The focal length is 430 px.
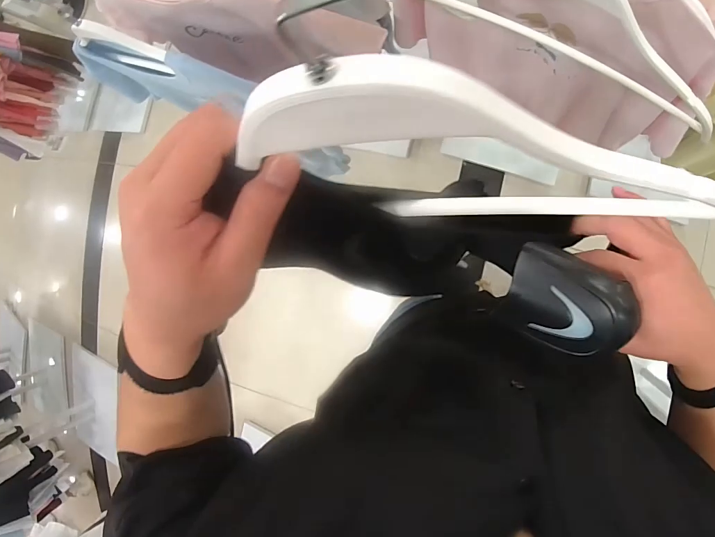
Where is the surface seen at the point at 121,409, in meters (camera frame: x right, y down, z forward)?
(-0.194, 0.108, 0.293)

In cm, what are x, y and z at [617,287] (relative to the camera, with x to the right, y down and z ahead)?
(17.0, 1.1, 24.3)

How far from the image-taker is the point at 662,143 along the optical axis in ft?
1.662

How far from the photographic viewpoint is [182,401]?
11.06 inches

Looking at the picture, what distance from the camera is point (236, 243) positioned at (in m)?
0.185

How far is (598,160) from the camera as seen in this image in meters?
0.132

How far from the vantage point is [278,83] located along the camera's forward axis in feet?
0.394

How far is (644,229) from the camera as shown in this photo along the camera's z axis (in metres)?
0.255

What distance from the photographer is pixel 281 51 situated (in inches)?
22.91

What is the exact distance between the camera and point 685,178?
143 mm

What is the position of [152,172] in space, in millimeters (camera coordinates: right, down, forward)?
(-92, -42, 170)

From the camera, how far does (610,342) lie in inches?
9.60
